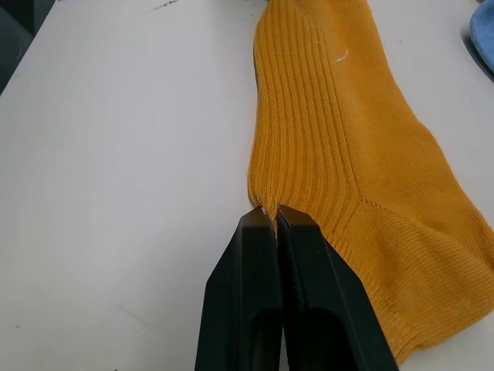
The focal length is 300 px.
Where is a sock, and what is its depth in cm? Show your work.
Location: (343, 154)
Edges: (262, 17), (441, 342)
Apparent size = sqrt((441 - 262)^2 + (342 - 17)^2) = 371 px
Actual size ≈ 15.3 cm
Depth = focal length * actual size / apparent size = 300 * 15.3 / 371 = 12.4 cm
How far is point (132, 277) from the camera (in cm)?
8.8
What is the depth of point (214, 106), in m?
0.121
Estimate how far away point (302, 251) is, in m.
0.068
